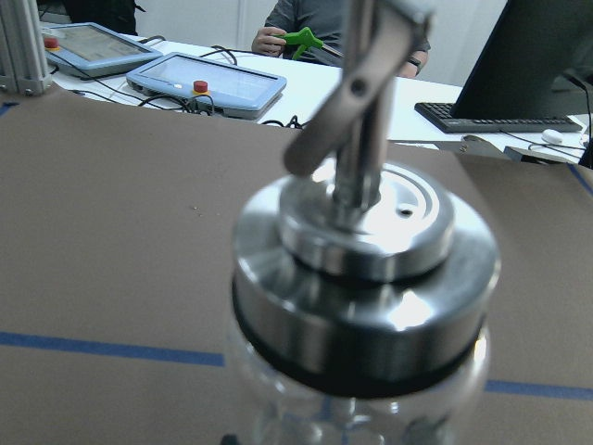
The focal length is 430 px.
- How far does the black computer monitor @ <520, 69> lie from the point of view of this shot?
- 643 mm.
